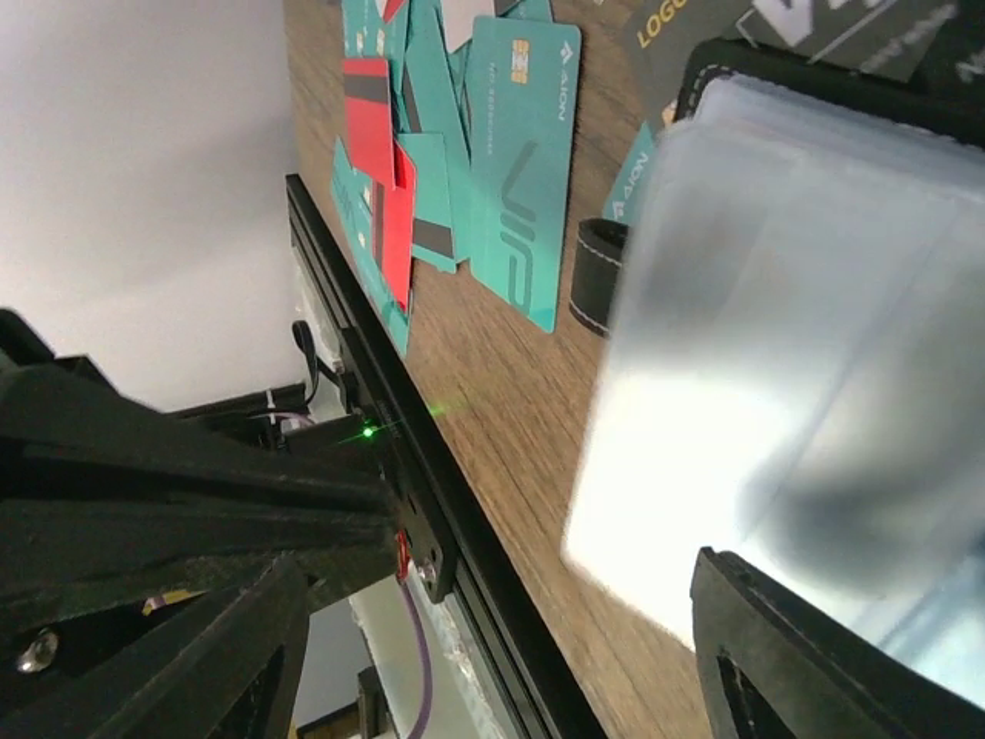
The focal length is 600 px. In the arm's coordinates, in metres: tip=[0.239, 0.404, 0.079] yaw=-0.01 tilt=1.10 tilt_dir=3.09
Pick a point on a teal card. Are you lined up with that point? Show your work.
Teal card: at (621, 208)
Spot straight below the gripper: (701, 512)
Gap right in the picture ≈ -0.054 m
Gap up in the picture ≈ 0.048 m
Picture right, in the arm's axes = (cos(yaw), sin(yaw)) = (cos(-0.01), sin(-0.01)) = (1.000, -0.010)
Picture up, in the arm's axes = (-sin(yaw), cos(yaw)) = (0.010, 1.000)
Move = gap right × picture right + gap up × picture up = -0.054 × (1.000, -0.010) + 0.048 × (0.010, 1.000) = (-0.054, 0.049) m
New position = tip + move = (0.239, 0.404) + (-0.054, 0.049) = (0.185, 0.453) m
Distance to move = √((-0.054)² + 0.049²) = 0.073 m
Lined up (within 0.02 m)? 0.073 ≥ 0.02, so no
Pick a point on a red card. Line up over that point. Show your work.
Red card: at (363, 76)
Spot straight below the gripper: (701, 512)
Gap right in the picture ≈ -0.244 m
Gap up in the picture ≈ 0.089 m
Picture right, in the arm's axes = (cos(yaw), sin(yaw)) = (cos(-0.01), sin(-0.01)) = (1.000, -0.010)
Picture up, in the arm's axes = (-sin(yaw), cos(yaw)) = (0.010, 1.000)
Move = gap right × picture right + gap up × picture up = -0.244 × (1.000, -0.010) + 0.089 × (0.010, 1.000) = (-0.243, 0.091) m
New position = tip + move = (0.239, 0.404) + (-0.243, 0.091) = (-0.004, 0.495) m
Distance to move = √((-0.243)² + 0.091²) = 0.259 m
Lined up already (within 0.02 m)? 0.259 ≥ 0.02, so no
